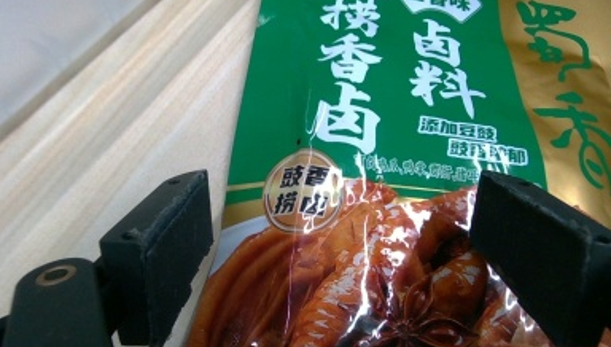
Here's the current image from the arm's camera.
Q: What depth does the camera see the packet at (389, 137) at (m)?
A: About 0.112 m.
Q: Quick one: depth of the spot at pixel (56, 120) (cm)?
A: About 11.9 cm.
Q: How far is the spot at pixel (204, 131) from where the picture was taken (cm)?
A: About 12.1 cm.
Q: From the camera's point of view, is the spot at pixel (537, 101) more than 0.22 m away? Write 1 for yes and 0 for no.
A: 0
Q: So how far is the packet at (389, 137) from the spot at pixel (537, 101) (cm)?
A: About 6.2 cm.
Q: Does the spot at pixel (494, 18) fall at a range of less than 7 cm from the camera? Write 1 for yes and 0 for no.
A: 0
